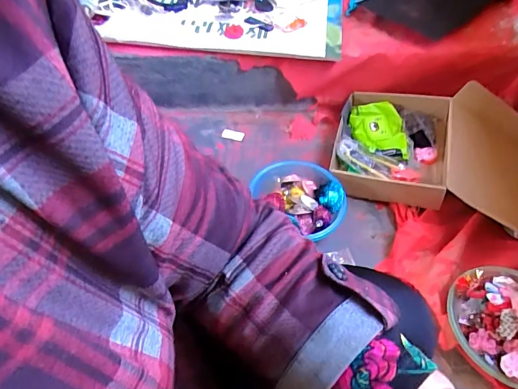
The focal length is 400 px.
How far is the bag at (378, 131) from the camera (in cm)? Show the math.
Edges: (350, 132), (406, 133)
Real span ≈ 14.8 cm
Apparent span = √((406 - 350)² + (133 - 132)²) = 56 px
Distance = focal length × real span / apparent span = 400 × 14.8 / 56 = 105.7 cm
